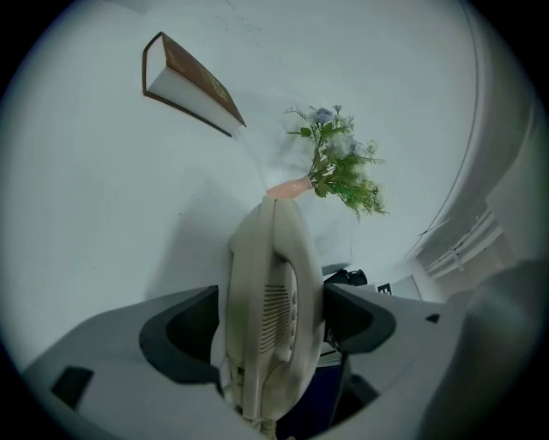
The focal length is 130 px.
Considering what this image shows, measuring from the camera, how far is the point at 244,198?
24.5cm

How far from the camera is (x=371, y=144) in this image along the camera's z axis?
27.5 cm

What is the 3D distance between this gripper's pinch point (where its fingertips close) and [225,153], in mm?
246

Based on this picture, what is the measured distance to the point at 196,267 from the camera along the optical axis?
10.1 cm

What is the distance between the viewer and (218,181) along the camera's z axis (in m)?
0.182

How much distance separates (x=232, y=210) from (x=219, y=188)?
3.9cm

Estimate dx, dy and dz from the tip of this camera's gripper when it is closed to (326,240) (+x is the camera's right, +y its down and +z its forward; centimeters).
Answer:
(36.0, 8.2, 73.8)

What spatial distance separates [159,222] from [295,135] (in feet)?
1.402

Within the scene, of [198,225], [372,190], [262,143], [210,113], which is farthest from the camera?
[262,143]

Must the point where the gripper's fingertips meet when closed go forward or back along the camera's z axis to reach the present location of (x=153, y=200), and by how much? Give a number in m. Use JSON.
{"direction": "back", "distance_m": 0.024}

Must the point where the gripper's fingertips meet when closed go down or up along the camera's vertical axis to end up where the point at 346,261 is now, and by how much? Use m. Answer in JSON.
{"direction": "down", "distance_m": 0.362}

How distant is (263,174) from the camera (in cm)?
43.0

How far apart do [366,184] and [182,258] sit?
1.261 ft

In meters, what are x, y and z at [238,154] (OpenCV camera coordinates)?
(-0.084, -0.163, 0.293)

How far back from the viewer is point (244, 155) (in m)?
0.329

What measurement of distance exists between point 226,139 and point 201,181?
172mm

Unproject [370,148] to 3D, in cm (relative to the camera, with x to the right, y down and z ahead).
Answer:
(26.3, -19.6, 27.5)

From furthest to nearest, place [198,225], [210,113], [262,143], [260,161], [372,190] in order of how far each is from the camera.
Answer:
1. [260,161]
2. [262,143]
3. [372,190]
4. [210,113]
5. [198,225]

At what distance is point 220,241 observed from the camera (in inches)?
5.63

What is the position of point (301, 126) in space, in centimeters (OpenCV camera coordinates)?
(8.9, -29.2, 34.7)

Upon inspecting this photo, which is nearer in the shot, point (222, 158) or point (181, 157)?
point (181, 157)

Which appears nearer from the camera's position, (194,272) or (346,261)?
(194,272)

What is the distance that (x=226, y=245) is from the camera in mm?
152

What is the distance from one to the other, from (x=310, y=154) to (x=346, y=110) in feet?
0.620

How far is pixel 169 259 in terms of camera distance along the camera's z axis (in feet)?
0.268

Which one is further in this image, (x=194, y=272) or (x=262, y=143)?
(x=262, y=143)

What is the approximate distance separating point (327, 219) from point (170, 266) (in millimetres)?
720
